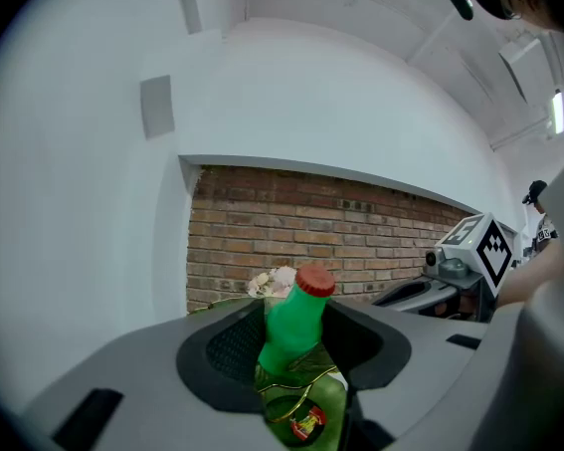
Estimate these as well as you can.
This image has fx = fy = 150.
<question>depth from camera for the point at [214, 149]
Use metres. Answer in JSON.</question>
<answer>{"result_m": 0.515}</answer>
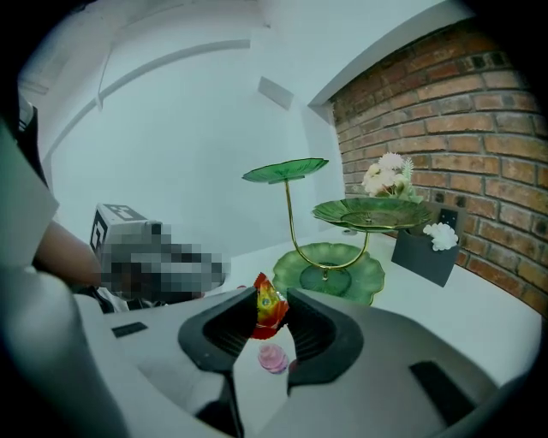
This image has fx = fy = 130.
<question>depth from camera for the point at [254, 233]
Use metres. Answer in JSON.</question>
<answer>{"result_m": 0.795}</answer>
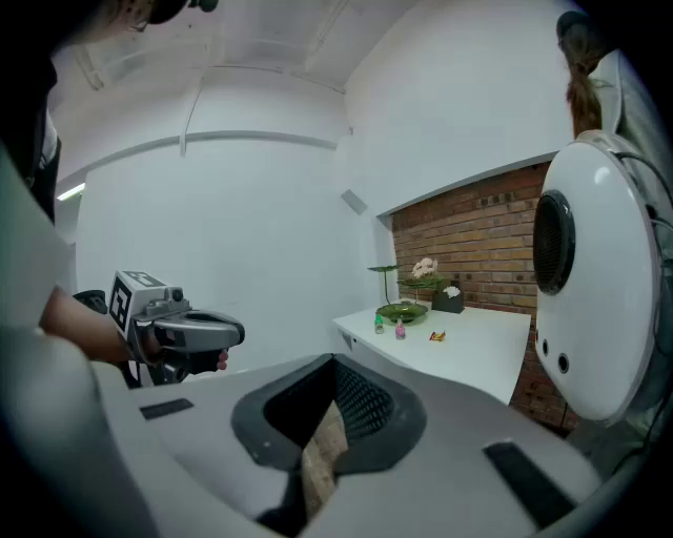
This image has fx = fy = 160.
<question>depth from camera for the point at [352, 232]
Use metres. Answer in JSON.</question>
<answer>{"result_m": 1.276}</answer>
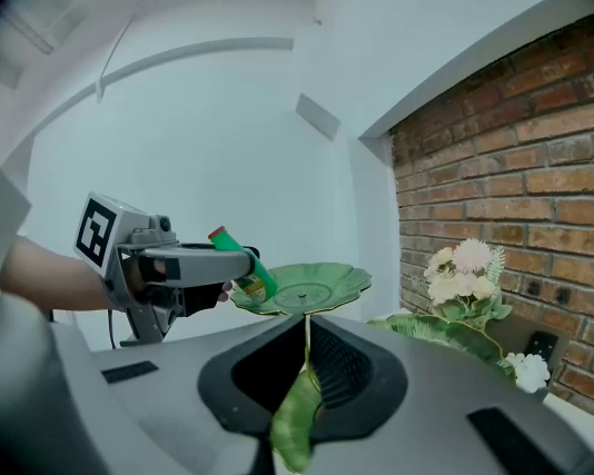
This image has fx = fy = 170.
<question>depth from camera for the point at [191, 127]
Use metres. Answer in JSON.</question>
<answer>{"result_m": 0.640}</answer>
